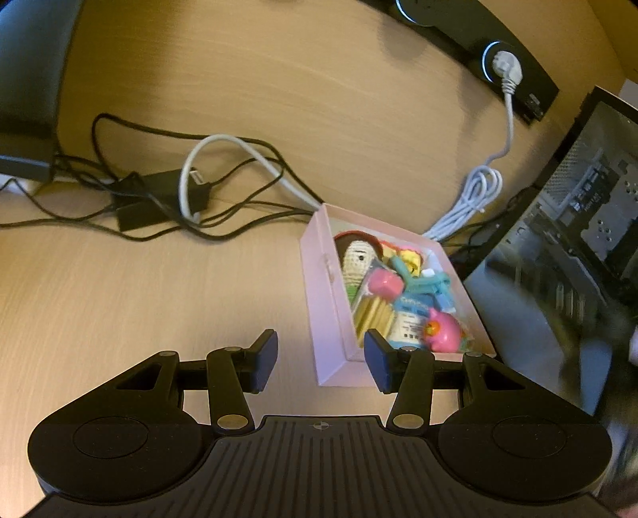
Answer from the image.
* **sensor-to-point (160, 223) distance:** 298 mm
* **the pink box at (321, 287) depth (from camera):** 286 mm
* **lens-to-black socket strip at (465, 34) distance:** 238 mm
* **farther target (the crocheted doll at (356, 261), the pink toy at (443, 330)):** the crocheted doll
